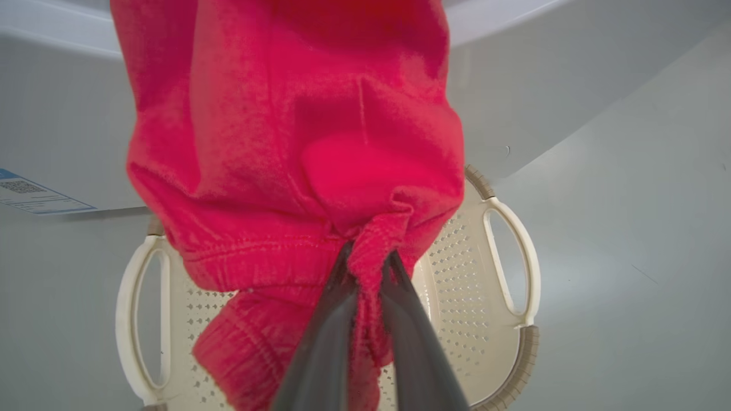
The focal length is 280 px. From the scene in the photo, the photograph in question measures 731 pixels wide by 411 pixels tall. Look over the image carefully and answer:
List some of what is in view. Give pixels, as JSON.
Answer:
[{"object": "small blue-and-white label", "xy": [28, 194]}]

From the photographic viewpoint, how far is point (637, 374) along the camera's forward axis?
333 mm

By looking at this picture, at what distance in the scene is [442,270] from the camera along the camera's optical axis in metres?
0.287

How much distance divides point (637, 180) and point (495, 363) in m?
0.460

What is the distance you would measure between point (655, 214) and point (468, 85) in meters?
0.477

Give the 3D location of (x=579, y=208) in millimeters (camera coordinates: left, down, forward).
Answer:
(-318, 12, 408)

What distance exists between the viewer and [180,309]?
214 millimetres

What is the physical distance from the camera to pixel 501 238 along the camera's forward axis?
0.373m

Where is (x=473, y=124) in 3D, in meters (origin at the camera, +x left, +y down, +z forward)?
(-0.094, -0.065, 0.241)

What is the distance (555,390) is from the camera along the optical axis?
31.1cm

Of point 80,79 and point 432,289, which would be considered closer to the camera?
point 80,79

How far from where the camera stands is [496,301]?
0.219 metres

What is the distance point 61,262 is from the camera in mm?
277

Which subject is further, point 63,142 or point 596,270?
point 596,270

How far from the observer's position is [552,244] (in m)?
0.378

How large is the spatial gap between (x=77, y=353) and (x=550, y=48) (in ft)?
1.523

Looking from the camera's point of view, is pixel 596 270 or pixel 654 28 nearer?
pixel 654 28

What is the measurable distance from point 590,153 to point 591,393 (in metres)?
0.348
